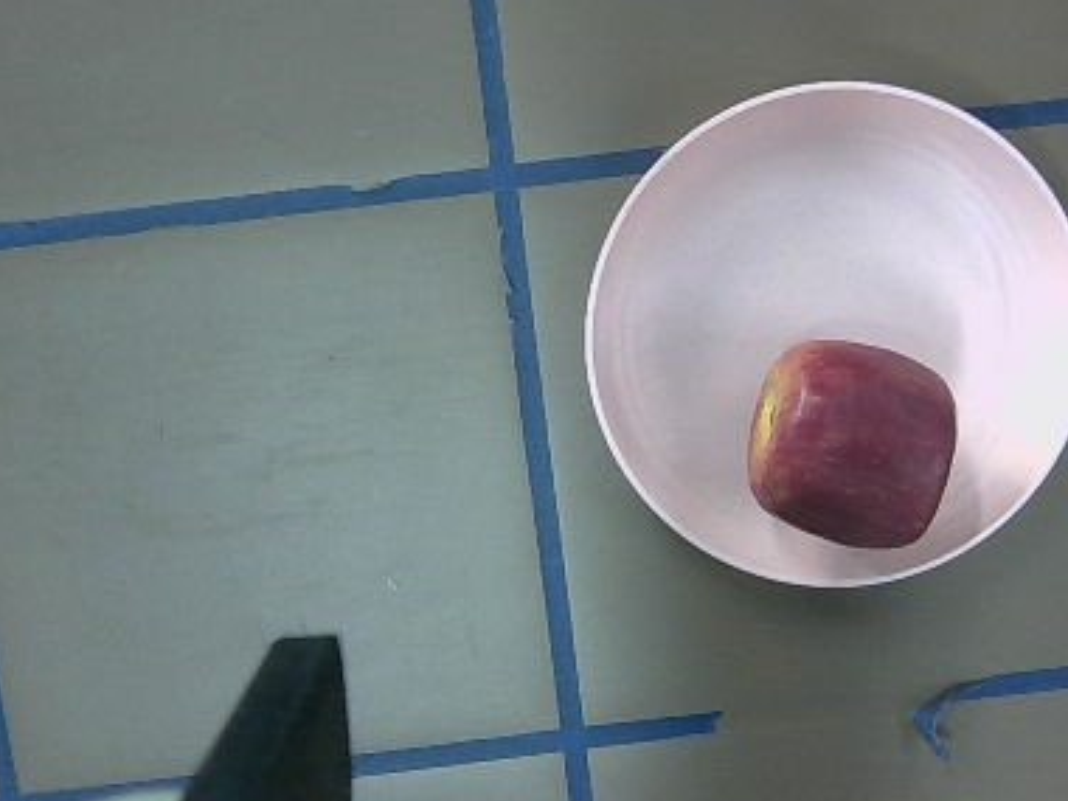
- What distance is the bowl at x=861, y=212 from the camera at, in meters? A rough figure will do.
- The bowl at x=861, y=212 sits about 0.52 meters away.
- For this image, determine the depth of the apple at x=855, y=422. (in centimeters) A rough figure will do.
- Roughly 46 centimeters.
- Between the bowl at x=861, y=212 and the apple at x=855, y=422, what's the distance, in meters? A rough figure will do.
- Around 0.10 meters, point to point.
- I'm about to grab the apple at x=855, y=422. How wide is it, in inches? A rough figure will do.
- I'd put it at 3 inches.
